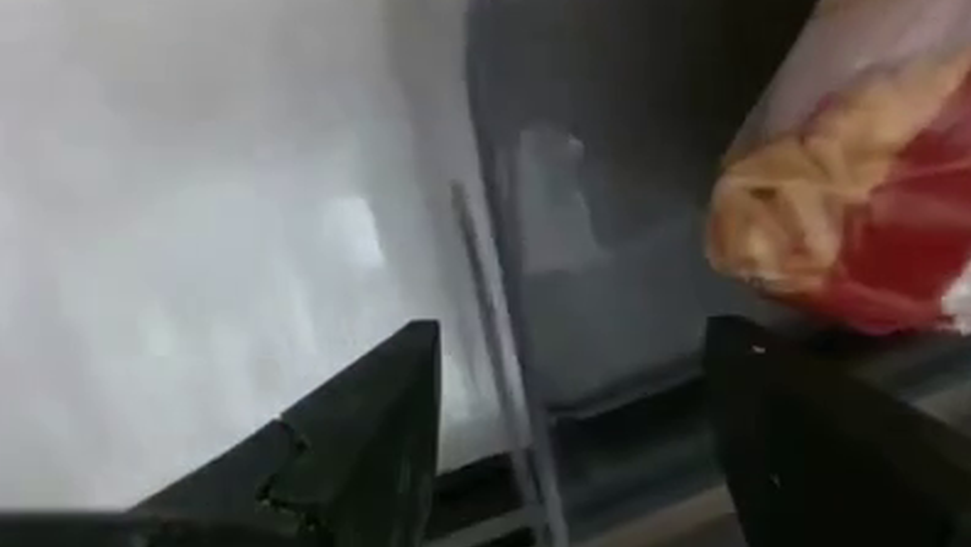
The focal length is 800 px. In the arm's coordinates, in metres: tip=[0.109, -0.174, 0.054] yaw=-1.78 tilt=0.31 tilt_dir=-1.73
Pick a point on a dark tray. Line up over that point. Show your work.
Dark tray: at (690, 136)
Where the gripper would land: (452, 207)
Error right in the picture ≈ 0.054 m
Error up in the picture ≈ 0.012 m
Picture right, in the arm's axes = (cos(yaw), sin(yaw)) = (cos(-1.78), sin(-1.78)) = (-0.208, -0.978)
Picture up, in the arm's axes = (-sin(yaw), cos(yaw)) = (0.978, -0.208)
Move = error right · picture right + error up · picture up = 0.054 · (-0.208, -0.978) + 0.012 · (0.978, -0.208) = (0.001, -0.055) m
Goal = tip + move = (0.109, -0.174) + (0.001, -0.055) = (0.110, -0.229) m
Length of the move = √(0.001² + (-0.055)²) = 0.055 m
Lined up to begin with (within 0.02 m)? 0.055 ≥ 0.02, so no
